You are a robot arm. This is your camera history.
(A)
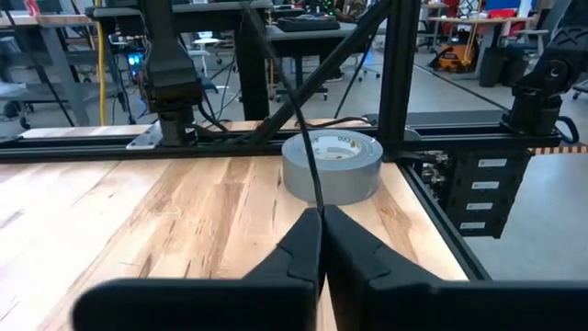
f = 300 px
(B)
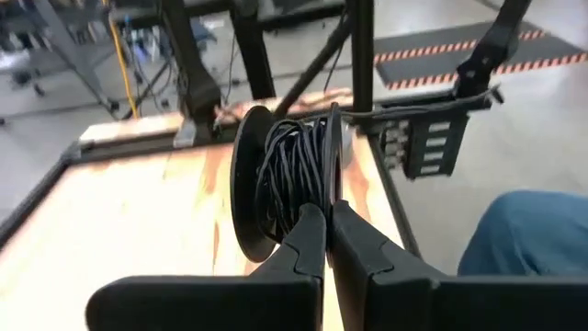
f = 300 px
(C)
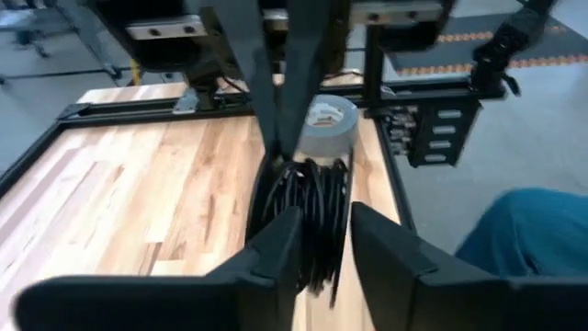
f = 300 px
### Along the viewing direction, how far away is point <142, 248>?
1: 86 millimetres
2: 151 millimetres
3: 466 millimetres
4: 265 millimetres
3

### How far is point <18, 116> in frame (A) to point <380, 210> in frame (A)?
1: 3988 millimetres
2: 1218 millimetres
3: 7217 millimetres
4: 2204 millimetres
1

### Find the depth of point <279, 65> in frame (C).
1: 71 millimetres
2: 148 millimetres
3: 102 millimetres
2

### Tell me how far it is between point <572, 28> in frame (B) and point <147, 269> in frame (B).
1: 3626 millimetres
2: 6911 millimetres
1

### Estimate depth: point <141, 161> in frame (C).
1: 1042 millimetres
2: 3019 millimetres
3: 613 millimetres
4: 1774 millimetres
3

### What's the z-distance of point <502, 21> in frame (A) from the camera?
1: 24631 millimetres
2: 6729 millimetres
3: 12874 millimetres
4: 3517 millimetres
4

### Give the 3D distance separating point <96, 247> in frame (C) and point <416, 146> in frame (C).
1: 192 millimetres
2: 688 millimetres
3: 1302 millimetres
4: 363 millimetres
2

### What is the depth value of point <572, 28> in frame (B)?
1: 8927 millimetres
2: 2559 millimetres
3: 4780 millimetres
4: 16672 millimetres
2

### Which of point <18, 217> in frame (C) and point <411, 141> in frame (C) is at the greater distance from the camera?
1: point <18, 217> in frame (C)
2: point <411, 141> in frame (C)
2

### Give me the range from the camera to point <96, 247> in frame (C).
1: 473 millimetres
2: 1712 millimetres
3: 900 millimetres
1

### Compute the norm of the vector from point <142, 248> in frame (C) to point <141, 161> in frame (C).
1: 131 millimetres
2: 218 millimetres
2

